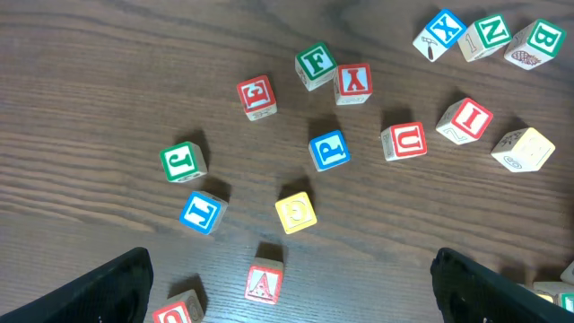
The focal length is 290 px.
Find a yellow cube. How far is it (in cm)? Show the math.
Pixel: (293, 206)
Opposite edges: (289, 196), (302, 229)
Span in pixels = √((302 − 289)² + (229 − 196)²) = 35 px
Real span ≈ 3.1 cm
Depth = focal length × real span ÷ span in pixels = 290 × 3.1 ÷ 35 = 25.7 cm
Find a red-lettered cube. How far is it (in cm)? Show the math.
Pixel: (254, 89)
Opposite edges: (242, 103), (273, 93)
Span in pixels = √((273 − 242)² + (103 − 93)²) = 33 px
Real span ≈ 3.0 cm
Depth = focal length × real span ÷ span in pixels = 290 × 3.0 ÷ 33 = 26.4 cm
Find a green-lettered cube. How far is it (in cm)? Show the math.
Pixel: (182, 156)
Opposite edges: (164, 168), (202, 156)
Span in pixels = √((202 − 164)² + (168 − 156)²) = 40 px
Real span ≈ 3.5 cm
Depth = focal length × real span ÷ span in pixels = 290 × 3.5 ÷ 40 = 25.4 cm
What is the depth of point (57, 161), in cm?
29.7
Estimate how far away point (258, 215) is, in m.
0.291
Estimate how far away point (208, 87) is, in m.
0.303
